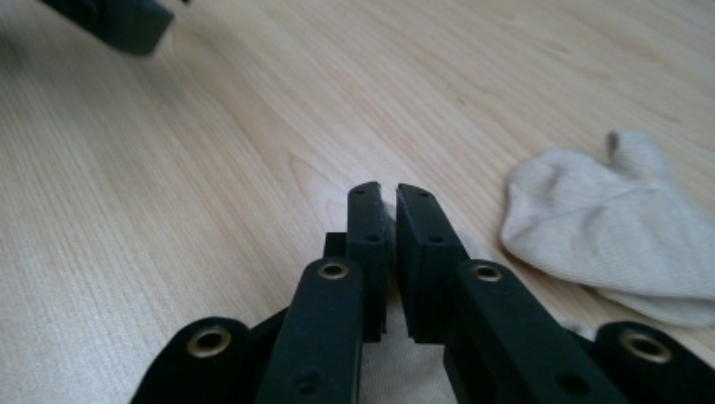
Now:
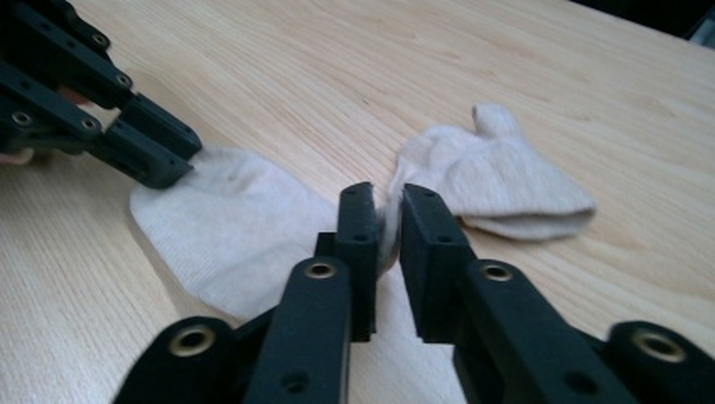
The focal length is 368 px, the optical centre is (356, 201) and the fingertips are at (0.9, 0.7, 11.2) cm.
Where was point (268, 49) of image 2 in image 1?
[343, 16]
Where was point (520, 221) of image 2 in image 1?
[676, 303]
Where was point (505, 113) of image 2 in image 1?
[651, 146]
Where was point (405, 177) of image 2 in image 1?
[521, 218]
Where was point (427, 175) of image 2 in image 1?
[556, 222]
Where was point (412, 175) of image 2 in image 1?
[531, 217]
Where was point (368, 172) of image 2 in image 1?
[470, 201]
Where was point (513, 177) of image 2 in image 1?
[675, 244]
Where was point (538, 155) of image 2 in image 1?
[701, 214]
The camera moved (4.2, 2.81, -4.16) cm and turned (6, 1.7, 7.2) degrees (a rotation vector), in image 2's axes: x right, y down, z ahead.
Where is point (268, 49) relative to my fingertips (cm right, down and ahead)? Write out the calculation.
Same point in image 1: (343, 16)
Lens distortion: small
With the camera's turn undone = (343, 16) rotated by (-6, -1.7, -7.2) degrees = (313, 65)
Parallax in x = 313 - 268 = 45 px
Pixels from centre = 313 - 356 = -43 px
Depth = (focal length * move right - pixels from centre * move ahead) / parallax = (368 * 4.2 - (-43) * (-4.16)) / 45 = (1545.6 - 178.88) / 45 = 1366.72 / 45 = 30.4 cm
Right of the camera = (x - centre x) * depth / focal length = (268 - 356) * 30.4 / 368 = -7.3 cm
Down from the camera = (y - centre y) * depth / focal length = (49 - 201) * 30.4 / 368 = -12.6 cm
From the fingertips = (right, down, depth) - fingertips = (-7.3, -12.6, 30.4) - (0.9, 0.7, 11.2) = (-8.2, -13.3, 19.2) cm
Between the fingers? no
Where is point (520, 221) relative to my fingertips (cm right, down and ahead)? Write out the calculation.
Same point in image 1: (676, 303)
Lens distortion: small
With the camera's turn undone = (676, 303) rotated by (-6, -1.7, -7.2) degrees = (679, 301)
Parallax in x = 679 - 520 = 159 px
Pixels from centre = 679 - 356 = 323 px
Depth = (focal length * move right - pixels from centre * move ahead) / parallax = (368 * 4.2 - 323 * (-4.16)) / 159 = (1545.6 - (-1343.68)) / 159 = 2889.28 / 159 = 18.2 cm
Right of the camera = (x - centre x) * depth / focal length = (520 - 356) * 18.2 / 368 = 8.1 cm
Down from the camera = (y - centre y) * depth / focal length = (221 - 201) * 18.2 / 368 = 1.0 cm
From the fingertips = (right, down, depth) - fingertips = (8.1, 1.0, 18.2) - (0.9, 0.7, 11.2) = (7.2, 0.3, 7.0) cm
Between the fingers? no
